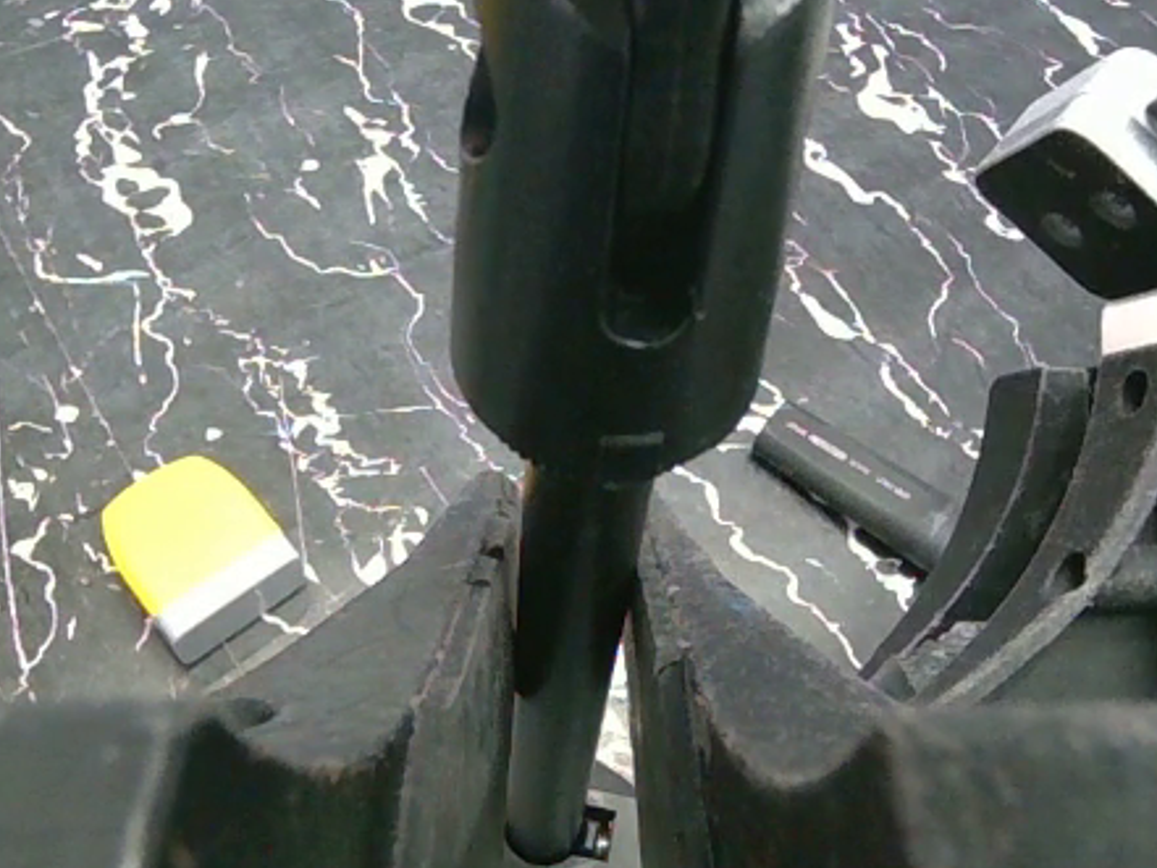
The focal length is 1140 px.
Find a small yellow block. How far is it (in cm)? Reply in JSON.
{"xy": [203, 557], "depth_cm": 32.8}
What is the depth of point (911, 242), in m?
0.462
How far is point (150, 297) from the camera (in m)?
0.404
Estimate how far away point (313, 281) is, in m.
0.417
